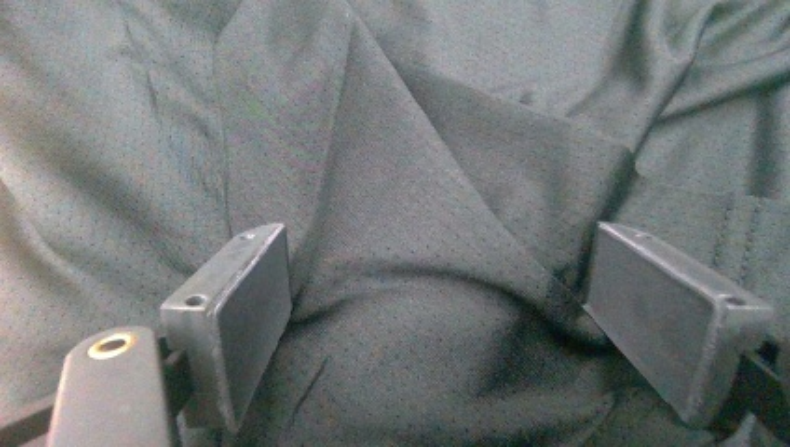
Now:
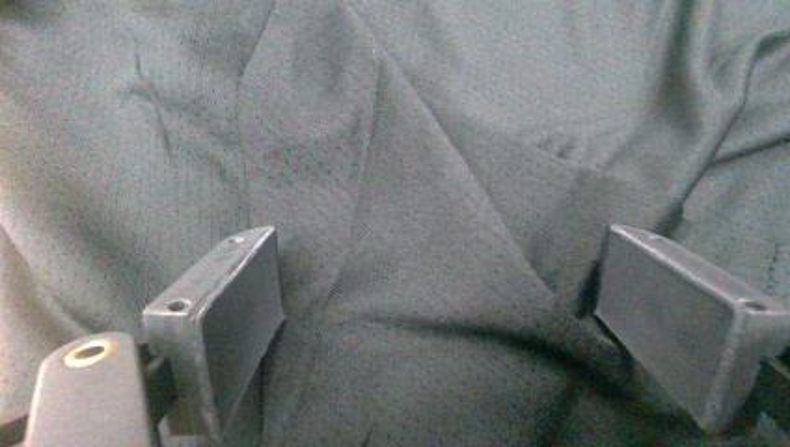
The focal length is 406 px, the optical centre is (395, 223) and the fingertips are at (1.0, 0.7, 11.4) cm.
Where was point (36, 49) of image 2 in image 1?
[31, 16]
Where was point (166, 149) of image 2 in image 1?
[153, 107]
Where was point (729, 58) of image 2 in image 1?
[684, 22]
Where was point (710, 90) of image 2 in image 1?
[663, 51]
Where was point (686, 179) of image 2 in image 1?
[637, 135]
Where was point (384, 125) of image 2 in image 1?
[353, 82]
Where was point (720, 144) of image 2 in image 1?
[667, 103]
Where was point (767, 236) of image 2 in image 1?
[715, 188]
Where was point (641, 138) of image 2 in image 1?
[597, 98]
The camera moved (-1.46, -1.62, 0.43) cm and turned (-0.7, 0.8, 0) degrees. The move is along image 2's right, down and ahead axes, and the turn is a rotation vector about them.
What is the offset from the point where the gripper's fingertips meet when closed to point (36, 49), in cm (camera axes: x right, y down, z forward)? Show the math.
In image 1: (31, 16)
Lens distortion: small
With the camera's turn undone = (31, 16) rotated by (0.7, -0.8, 0) degrees = (18, 7)
Shift in y = 7 - 49 = -42 px
Pixels from centre = 7 - 223 = -216 px
Depth = (focal length * move down - pixels from centre * move ahead) / shift = (406 * (-1.62) - (-216) * 0.43) / (-42) = (-657.72 - (-92.88)) / (-42) = -564.84 / (-42) = 13.4 cm
Right of the camera ~ -12.0 cm
Down from the camera ~ -5.9 cm
Offset = (right, down, depth) - fingertips = (-12.0, -5.9, 13.4) - (1.0, 0.7, 11.4) = (-13.0, -6.6, 2.0) cm
Would closing now pinch that exact spot? no
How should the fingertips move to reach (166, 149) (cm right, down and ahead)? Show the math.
In image 1: (153, 107)
Lens distortion: small
With the camera's turn undone = (153, 107) rotated by (0.7, -0.8, 0) degrees = (144, 101)
Shift in y = 101 - 149 = -48 px
Pixels from centre = 101 - 223 = -122 px
Depth = (focal length * move down - pixels from centre * move ahead) / shift = (406 * (-1.62) - (-122) * 0.43) / (-48) = (-657.72 - (-52.46)) / (-48) = -605.26 / (-48) = 12.6 cm
Right of the camera = (x - centre x) * depth / focal length = (166 - 395) * 12.6 / 406 = -7.1 cm
Down from the camera = (y - centre y) * depth / focal length = (149 - 223) * 12.6 / 406 = -2.3 cm
Offset = (right, down, depth) - fingertips = (-7.1, -2.3, 12.6) - (1.0, 0.7, 11.4) = (-8.1, -3.0, 1.2) cm
Would closing now pinch that exact spot? no
